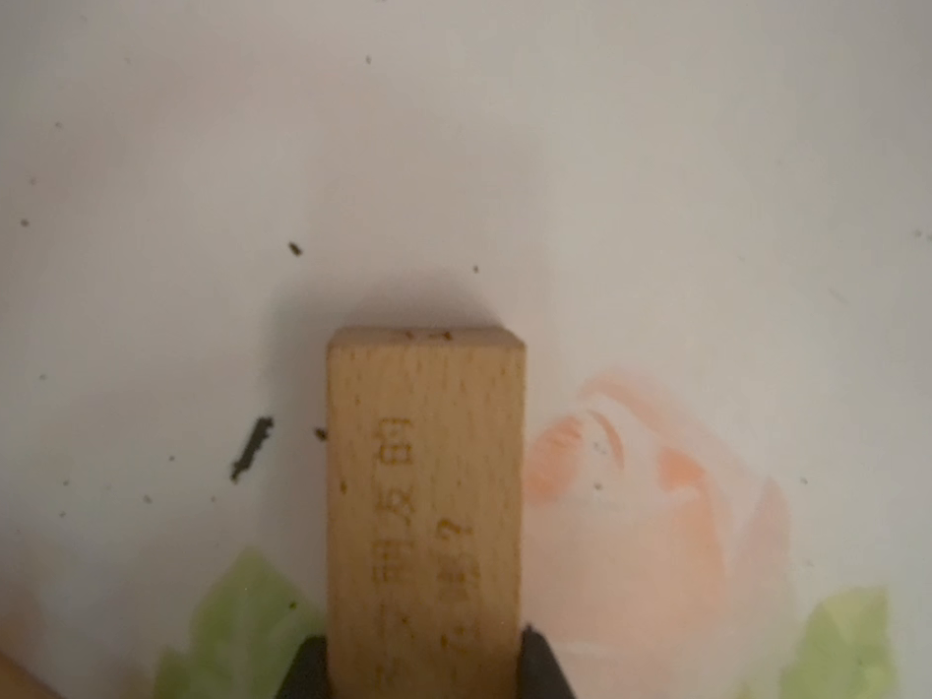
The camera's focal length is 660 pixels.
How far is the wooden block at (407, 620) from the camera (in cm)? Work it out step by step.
Physical size ~ 2.4 cm
Opposite edges: (327, 620), (519, 620)
Size in the image = 519 - 327 = 192 px
Distance = focal length * physical size / size in the image = 660 * 2.4 / 192 = 8.2 cm
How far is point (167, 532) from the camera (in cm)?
9.6
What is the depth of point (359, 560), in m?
0.082
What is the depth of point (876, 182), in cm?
9.4
